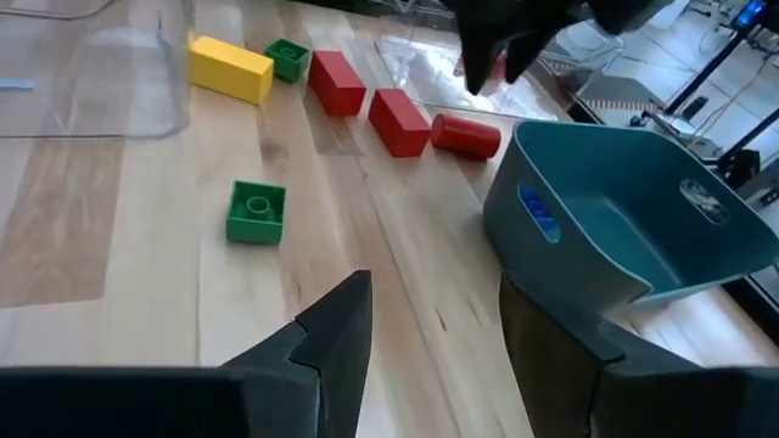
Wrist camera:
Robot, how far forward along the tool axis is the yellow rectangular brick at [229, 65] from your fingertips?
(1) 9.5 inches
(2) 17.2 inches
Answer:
1
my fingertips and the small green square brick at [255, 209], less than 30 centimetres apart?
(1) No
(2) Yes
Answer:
2
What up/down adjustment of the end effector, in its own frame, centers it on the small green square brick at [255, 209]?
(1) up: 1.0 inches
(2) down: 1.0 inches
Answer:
2
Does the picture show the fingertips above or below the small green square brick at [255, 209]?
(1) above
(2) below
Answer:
2
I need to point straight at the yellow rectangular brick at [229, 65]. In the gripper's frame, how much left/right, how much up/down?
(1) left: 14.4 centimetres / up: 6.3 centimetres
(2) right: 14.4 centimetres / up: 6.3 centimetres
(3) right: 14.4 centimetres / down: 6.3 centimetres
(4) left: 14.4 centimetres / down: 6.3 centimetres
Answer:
1
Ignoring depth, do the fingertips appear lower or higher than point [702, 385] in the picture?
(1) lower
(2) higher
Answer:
2
